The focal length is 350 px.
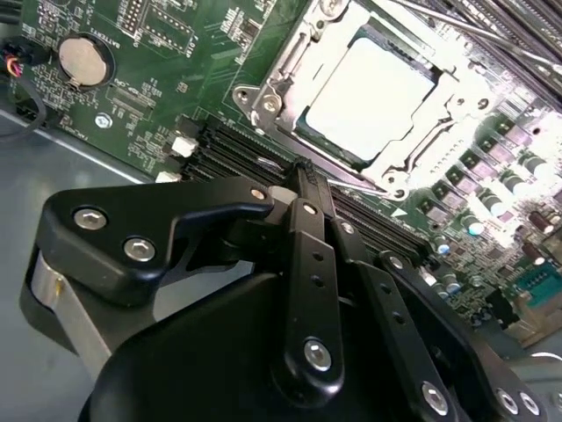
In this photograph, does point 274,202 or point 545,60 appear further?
point 545,60

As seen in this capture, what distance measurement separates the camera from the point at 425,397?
0.07m

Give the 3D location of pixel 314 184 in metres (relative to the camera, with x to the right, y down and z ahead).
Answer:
(0.015, -0.010, 0.150)

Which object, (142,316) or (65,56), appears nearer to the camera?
(142,316)

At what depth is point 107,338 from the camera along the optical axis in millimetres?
66

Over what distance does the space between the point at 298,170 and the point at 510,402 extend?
0.11 metres

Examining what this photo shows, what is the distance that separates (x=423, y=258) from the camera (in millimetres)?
197

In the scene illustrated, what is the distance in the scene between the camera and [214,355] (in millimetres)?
64

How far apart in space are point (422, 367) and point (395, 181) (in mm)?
117

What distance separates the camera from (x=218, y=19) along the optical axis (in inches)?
5.72

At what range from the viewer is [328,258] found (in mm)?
97

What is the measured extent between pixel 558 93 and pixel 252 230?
15.0 centimetres

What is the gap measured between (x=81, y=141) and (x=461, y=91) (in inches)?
7.30

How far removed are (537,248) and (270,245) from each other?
178 millimetres

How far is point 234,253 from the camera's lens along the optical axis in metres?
0.11

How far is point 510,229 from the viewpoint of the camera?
0.642ft

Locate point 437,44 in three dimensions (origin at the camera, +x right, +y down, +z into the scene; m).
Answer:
(0.067, -0.069, 0.145)

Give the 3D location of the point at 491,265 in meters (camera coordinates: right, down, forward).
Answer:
(0.129, 0.035, 0.210)

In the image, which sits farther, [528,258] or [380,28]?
[528,258]

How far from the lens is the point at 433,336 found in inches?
3.97

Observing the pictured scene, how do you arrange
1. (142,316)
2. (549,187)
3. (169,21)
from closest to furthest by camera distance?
1. (142,316)
2. (169,21)
3. (549,187)

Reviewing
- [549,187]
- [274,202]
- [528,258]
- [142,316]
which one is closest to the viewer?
[142,316]

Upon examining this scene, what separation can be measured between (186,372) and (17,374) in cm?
27.3
